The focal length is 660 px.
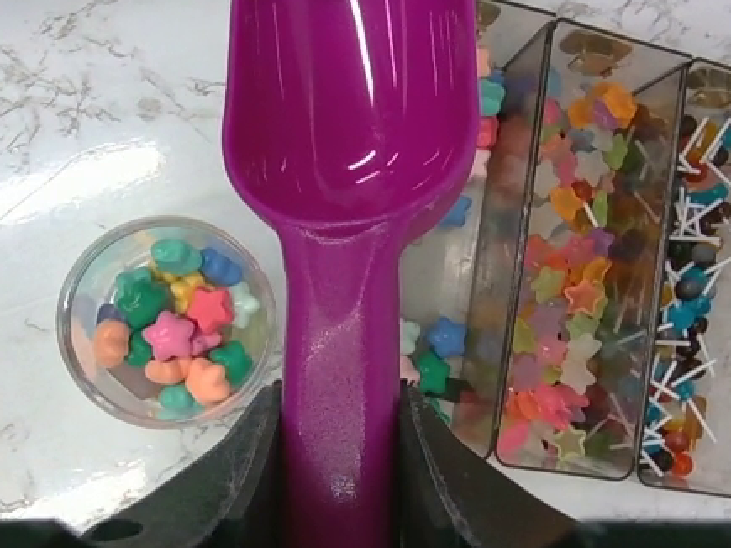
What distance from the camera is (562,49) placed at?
36.1cm

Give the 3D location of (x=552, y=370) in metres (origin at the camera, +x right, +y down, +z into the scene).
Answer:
(0.106, 0.055, 0.373)

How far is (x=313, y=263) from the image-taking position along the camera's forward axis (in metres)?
0.127

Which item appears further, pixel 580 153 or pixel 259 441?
pixel 580 153

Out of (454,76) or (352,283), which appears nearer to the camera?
(352,283)

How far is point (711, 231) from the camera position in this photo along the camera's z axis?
404 mm

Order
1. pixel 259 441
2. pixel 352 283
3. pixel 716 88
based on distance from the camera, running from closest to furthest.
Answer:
pixel 259 441, pixel 352 283, pixel 716 88

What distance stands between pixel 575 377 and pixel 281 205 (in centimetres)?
28.3

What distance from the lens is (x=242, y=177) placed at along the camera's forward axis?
14.4cm

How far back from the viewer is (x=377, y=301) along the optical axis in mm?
126

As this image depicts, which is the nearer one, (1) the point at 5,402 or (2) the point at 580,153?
(1) the point at 5,402

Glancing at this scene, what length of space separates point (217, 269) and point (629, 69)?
0.256m

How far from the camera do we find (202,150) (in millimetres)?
358

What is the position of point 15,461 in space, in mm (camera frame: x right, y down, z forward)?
(-177, 95, 322)

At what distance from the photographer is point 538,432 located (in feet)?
1.212

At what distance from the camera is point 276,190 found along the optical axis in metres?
0.143

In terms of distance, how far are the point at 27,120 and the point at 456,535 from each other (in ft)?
1.135

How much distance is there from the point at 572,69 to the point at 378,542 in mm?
333

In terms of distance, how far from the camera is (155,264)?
1.058 ft

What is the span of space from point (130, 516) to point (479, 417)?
27.7 cm

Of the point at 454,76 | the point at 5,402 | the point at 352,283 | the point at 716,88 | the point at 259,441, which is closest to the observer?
the point at 259,441

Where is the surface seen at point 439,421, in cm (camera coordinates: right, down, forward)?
(1.3, 2.7, 11.8)

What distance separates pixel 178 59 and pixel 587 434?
309 mm
